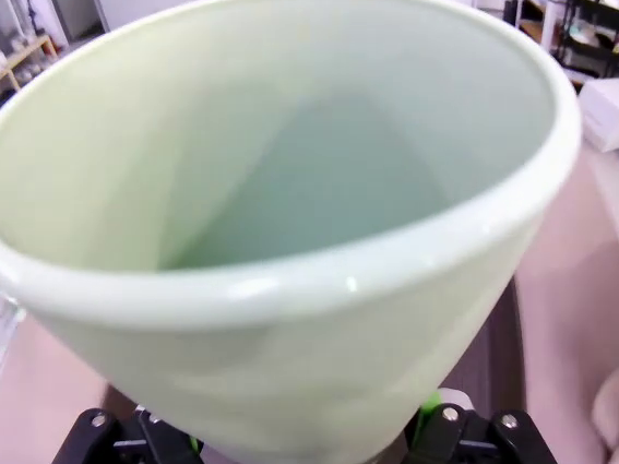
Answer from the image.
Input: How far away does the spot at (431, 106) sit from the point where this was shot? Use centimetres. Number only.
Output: 9.3
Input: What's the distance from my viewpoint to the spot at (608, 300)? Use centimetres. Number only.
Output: 26.5
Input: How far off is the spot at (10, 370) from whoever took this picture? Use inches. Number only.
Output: 11.1
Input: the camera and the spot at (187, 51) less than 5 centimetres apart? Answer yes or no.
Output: No.
